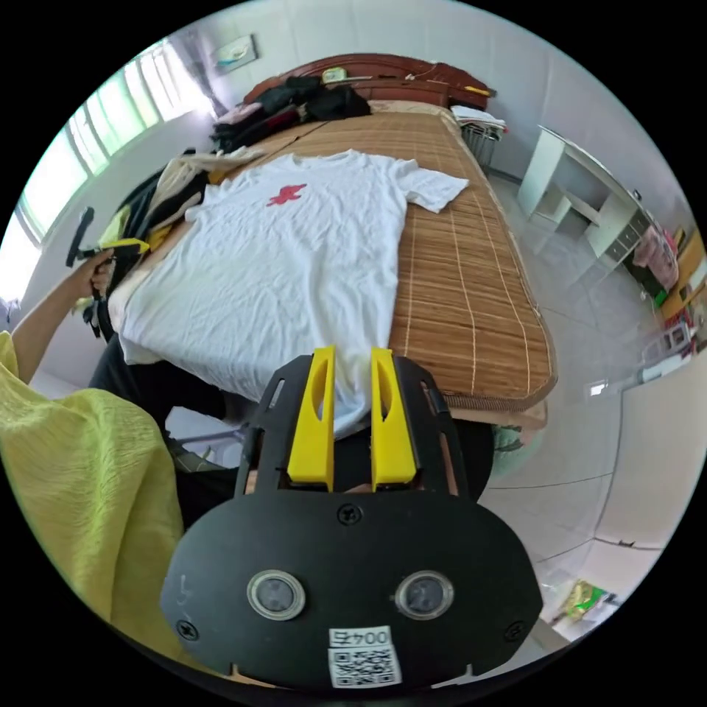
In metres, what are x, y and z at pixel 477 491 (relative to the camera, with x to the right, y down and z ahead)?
(0.135, 0.146, 0.176)

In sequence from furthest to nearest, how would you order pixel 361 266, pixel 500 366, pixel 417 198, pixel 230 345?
pixel 417 198
pixel 361 266
pixel 230 345
pixel 500 366

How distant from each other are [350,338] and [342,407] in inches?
2.68

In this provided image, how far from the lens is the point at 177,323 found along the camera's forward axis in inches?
9.73

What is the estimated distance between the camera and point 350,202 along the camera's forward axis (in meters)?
0.336

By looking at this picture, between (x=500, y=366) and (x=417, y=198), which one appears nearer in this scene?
(x=500, y=366)

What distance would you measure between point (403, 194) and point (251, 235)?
1.002 feet

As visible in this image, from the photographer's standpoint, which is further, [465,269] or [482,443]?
[465,269]

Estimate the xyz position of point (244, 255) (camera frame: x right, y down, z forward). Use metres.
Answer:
(-0.194, -0.181, 0.300)

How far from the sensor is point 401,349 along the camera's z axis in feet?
0.649

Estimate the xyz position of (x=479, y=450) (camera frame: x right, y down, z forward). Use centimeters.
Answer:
(13.6, 10.0, 19.0)

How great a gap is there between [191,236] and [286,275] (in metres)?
0.410

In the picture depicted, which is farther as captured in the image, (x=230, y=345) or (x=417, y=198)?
(x=417, y=198)

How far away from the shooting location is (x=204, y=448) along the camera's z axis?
43.7cm

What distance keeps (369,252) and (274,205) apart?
0.992ft

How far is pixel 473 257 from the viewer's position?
0.260 metres

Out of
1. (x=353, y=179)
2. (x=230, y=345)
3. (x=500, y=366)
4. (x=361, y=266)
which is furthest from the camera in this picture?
(x=353, y=179)

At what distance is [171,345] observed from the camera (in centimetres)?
24.2

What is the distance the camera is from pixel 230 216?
376 millimetres

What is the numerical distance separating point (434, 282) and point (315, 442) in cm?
24.3

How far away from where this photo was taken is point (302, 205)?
350mm

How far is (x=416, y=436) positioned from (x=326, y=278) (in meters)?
0.227

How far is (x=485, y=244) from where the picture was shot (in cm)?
27.1
